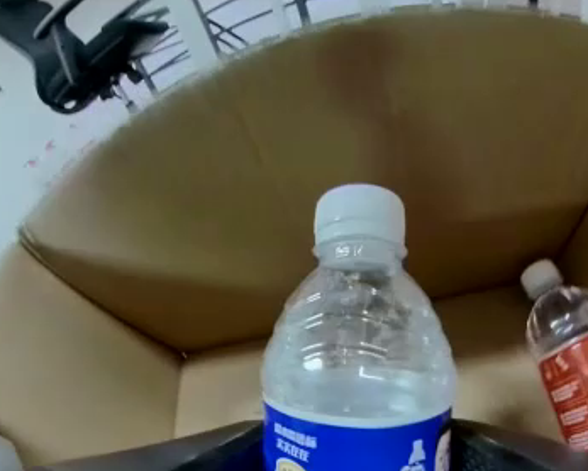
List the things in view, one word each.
bottles, box, chair, gripper

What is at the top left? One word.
chair

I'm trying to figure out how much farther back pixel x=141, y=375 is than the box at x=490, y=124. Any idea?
Pixel x=141, y=375 sits 4.8 inches further back.

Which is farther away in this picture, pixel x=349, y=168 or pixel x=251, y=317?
The more distant is pixel x=251, y=317.

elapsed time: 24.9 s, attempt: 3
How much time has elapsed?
24.9 s

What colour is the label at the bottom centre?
blue with white text

